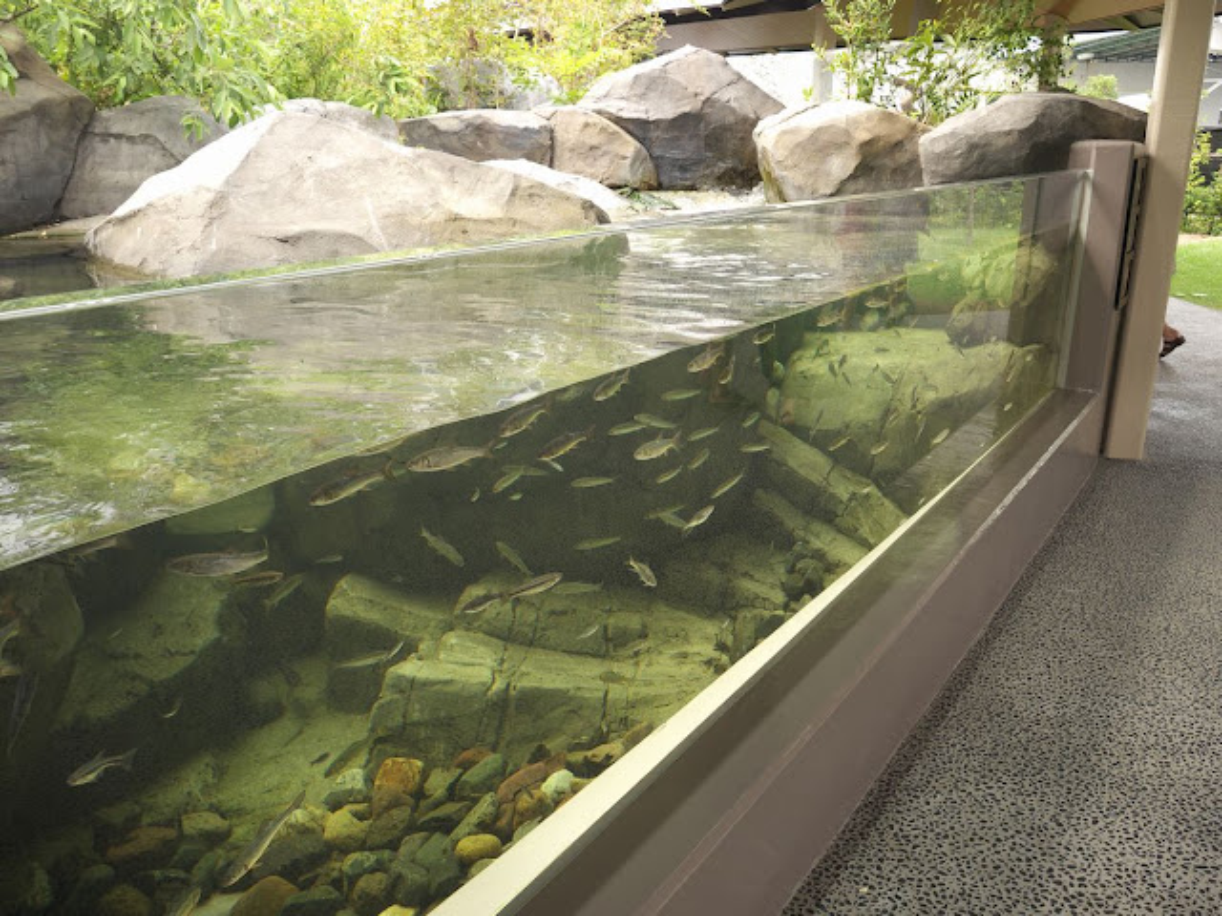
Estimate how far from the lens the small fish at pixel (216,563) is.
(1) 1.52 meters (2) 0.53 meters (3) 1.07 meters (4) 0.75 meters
(1) 1.52 meters
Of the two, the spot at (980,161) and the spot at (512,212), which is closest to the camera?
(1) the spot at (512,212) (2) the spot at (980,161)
(2) the spot at (980,161)
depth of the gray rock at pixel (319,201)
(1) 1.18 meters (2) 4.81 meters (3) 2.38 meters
(2) 4.81 meters
